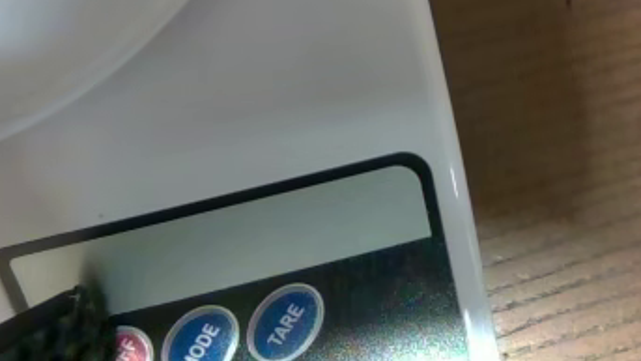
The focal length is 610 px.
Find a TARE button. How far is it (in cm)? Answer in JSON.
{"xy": [284, 324], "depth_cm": 9.9}
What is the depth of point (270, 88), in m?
0.092
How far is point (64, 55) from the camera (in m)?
0.080
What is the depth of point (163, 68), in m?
0.089
